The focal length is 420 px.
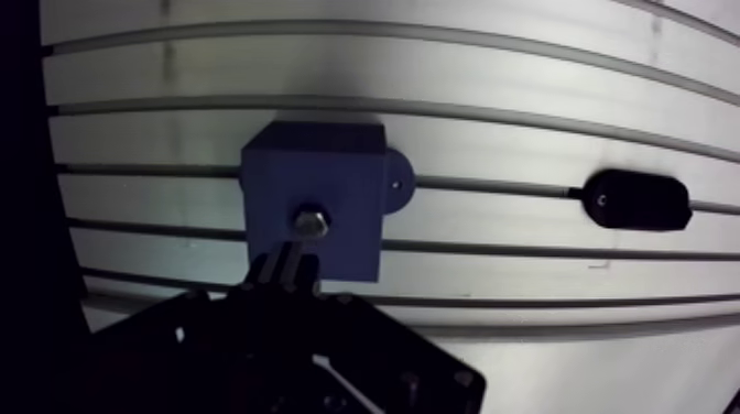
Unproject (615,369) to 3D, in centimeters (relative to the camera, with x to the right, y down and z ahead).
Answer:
(24.9, 15.1, 34.9)

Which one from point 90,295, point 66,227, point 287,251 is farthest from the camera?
point 90,295

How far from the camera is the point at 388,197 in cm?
27.9

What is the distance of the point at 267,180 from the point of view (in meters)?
0.214

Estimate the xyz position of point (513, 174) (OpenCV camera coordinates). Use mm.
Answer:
(103, -31, 282)

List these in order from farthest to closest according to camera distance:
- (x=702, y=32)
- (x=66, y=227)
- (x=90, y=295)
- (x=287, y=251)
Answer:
(x=90, y=295) > (x=66, y=227) > (x=702, y=32) > (x=287, y=251)

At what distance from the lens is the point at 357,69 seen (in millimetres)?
256

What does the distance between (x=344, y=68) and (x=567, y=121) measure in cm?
16.1

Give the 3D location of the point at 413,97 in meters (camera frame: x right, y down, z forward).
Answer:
(0.031, -0.078, 0.262)

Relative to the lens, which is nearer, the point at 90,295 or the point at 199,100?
the point at 199,100

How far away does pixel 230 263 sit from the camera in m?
0.318

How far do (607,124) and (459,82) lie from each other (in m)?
0.115

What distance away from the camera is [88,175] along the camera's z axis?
29.0 cm

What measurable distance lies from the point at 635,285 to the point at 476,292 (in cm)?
15.5

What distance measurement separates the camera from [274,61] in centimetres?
25.4

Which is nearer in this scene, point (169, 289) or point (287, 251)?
point (287, 251)

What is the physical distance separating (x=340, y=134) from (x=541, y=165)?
0.470 feet

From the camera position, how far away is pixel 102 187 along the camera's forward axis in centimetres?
29.4

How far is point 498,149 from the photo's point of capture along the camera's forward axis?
0.903ft

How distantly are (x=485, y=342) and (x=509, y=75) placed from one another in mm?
213

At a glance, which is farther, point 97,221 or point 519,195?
point 97,221

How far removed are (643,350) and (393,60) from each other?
359mm

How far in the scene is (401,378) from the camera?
99 millimetres
